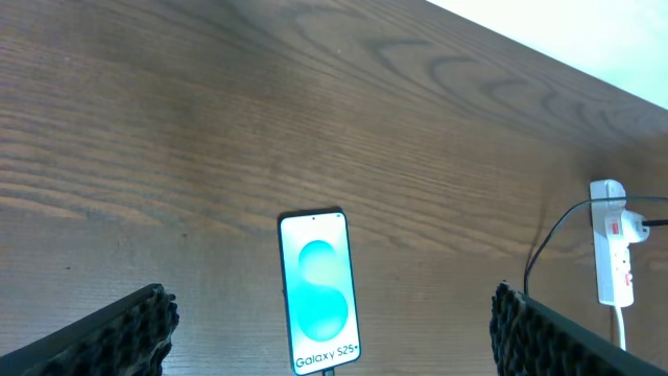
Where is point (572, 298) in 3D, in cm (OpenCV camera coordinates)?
(36.6, 17.1, 52.2)

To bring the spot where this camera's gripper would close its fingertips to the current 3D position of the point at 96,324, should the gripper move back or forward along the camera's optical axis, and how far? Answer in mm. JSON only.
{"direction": "back", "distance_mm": 26}

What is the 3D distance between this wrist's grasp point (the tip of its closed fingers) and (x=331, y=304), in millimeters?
270

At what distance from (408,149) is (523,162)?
0.703 ft

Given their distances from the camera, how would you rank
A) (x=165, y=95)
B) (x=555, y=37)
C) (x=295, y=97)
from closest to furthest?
(x=165, y=95) < (x=295, y=97) < (x=555, y=37)

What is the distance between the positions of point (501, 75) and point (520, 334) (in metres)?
0.53

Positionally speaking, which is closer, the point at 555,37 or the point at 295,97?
the point at 295,97

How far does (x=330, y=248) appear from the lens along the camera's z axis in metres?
0.36

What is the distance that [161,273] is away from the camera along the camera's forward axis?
0.30 metres

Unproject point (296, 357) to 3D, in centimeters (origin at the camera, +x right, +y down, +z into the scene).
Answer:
(-3.9, 16.6, 33.1)

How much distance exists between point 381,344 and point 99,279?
28.3 centimetres

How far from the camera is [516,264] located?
18.96 inches

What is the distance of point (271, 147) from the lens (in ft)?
1.17

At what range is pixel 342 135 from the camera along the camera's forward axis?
39.3cm

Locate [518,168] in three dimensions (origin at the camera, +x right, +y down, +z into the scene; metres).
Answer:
(0.275, -0.030, 0.512)

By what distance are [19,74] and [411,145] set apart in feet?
1.28

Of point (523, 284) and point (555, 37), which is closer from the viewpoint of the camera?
point (523, 284)

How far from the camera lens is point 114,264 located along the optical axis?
0.934ft

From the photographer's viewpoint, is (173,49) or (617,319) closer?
(173,49)

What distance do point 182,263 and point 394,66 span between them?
1.114ft

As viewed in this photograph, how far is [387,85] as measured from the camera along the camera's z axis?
0.43 metres

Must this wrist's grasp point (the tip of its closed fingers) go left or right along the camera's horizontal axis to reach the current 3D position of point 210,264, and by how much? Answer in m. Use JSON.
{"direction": "left", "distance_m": 0.117}

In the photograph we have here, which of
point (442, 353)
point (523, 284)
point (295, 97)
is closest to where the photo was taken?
point (295, 97)

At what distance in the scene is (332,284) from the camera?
1.162 feet

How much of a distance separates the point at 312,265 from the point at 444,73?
0.32 m

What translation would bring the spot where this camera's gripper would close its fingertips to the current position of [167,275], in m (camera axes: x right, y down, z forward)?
(-0.150, 0.043, 0.205)

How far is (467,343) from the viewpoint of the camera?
0.43 meters
